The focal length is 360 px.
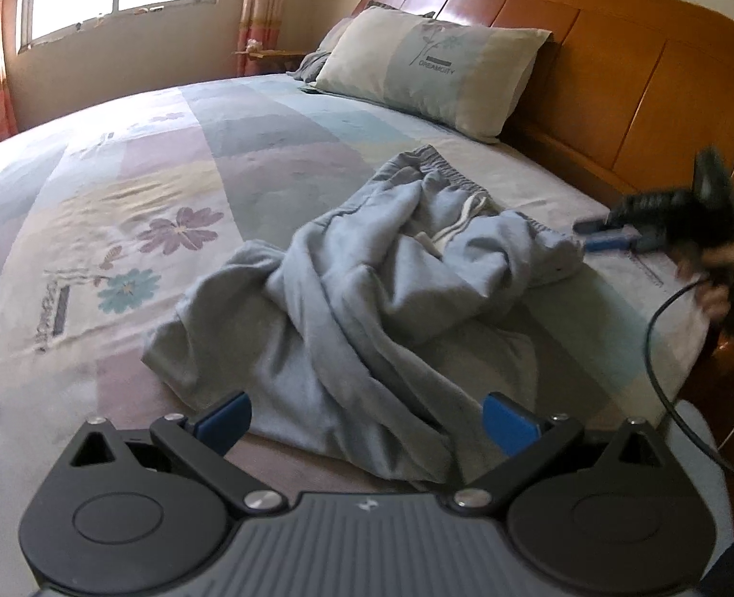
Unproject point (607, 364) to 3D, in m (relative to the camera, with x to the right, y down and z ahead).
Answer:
(0.250, 0.066, 0.303)

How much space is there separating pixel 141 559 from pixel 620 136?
891mm

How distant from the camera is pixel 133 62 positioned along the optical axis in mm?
1465

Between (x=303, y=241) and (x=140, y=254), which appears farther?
(x=140, y=254)

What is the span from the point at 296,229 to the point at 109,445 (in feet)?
1.135

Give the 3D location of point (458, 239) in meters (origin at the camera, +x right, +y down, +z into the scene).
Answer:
(0.081, -0.053, 0.305)

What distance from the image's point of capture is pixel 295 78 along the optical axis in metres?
1.217

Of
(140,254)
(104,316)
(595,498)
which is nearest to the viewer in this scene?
(595,498)

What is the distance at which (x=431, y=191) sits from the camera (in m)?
0.456

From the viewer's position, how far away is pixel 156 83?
1640mm

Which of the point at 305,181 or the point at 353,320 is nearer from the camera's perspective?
the point at 353,320

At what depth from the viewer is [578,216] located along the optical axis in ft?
1.800

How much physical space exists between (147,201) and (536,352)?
0.504m

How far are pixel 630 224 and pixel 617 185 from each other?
19.13 inches

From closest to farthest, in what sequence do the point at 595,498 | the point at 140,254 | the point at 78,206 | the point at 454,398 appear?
the point at 595,498 → the point at 454,398 → the point at 140,254 → the point at 78,206

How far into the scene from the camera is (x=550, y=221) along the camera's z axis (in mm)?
512

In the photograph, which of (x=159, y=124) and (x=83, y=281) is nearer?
(x=83, y=281)

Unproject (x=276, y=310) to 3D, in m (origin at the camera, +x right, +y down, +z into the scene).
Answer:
(-0.070, 0.009, 0.269)

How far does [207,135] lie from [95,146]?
28.5 cm

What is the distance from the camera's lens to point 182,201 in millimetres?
411

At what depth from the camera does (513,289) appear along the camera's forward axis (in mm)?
263

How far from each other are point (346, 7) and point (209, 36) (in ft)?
2.875

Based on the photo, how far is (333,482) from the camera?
0.651 feet
